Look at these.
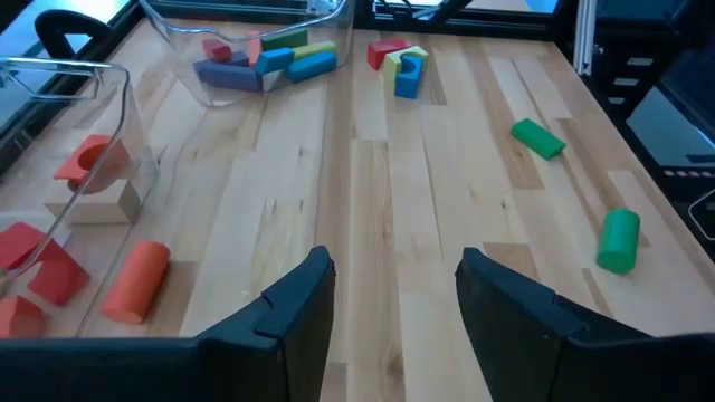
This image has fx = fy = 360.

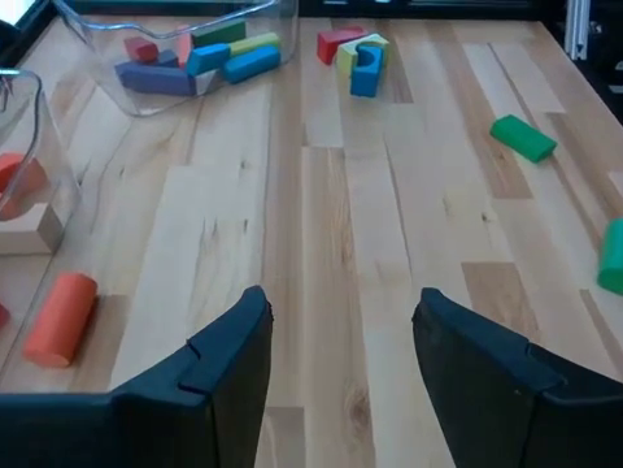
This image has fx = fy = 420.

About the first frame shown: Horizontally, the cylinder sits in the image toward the left.
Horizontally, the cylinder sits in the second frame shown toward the left.
